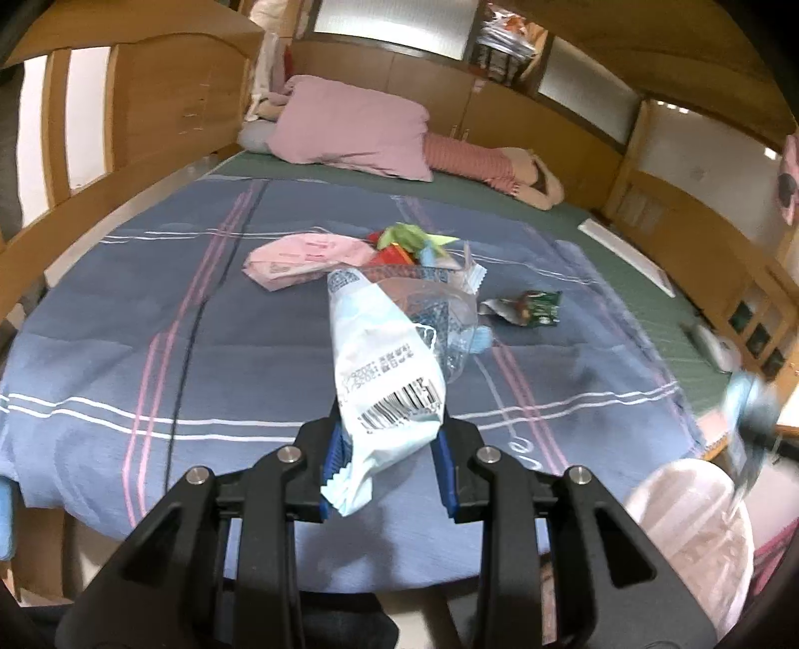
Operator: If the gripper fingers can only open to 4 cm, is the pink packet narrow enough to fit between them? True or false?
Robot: False.
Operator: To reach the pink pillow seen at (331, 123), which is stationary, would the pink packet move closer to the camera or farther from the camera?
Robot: farther
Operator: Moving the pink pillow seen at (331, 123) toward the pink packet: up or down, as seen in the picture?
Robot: down
